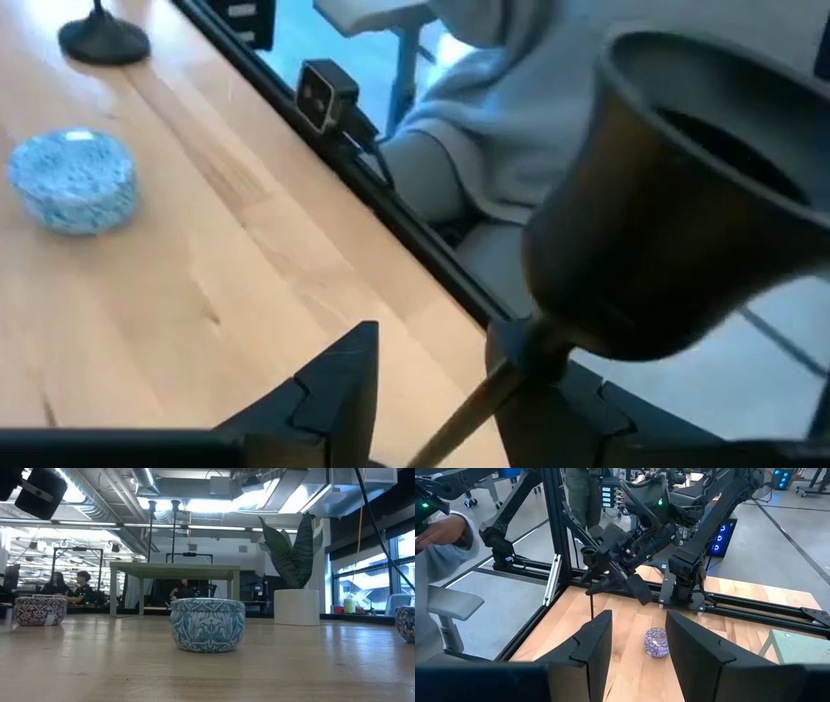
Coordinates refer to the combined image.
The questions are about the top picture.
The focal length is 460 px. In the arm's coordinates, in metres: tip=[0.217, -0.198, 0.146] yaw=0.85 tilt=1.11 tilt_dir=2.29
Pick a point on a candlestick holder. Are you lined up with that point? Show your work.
Candlestick holder: pixel (668, 201)
Where the gripper would land, going straight down: (431, 341)
Offset right in the picture ≈ 0.004 m
Offset up in the picture ≈ -0.022 m, ignoring height (the point only appears above the landing spot because of the viewpoint)
Picture right, in the arm's axes = (cos(yaw), sin(yaw)) = (cos(0.85), sin(0.85)) = (0.660, 0.751)
Picture up, in the arm's axes = (-sin(yaw), cos(yaw)) = (-0.751, 0.660)
Move = offset right · picture right + offset up · picture up = 0.004 · (0.660, 0.751) + (-0.022) · (-0.751, 0.660) = (0.019, -0.012) m
Goal = tip + move = (0.217, -0.198) + (0.019, -0.012) = (0.236, -0.210) m
Distance to move = √(0.019² + (-0.012)²) = 0.022 m
Lined up (within 0.02 m)? 0.022 ≥ 0.02, so no
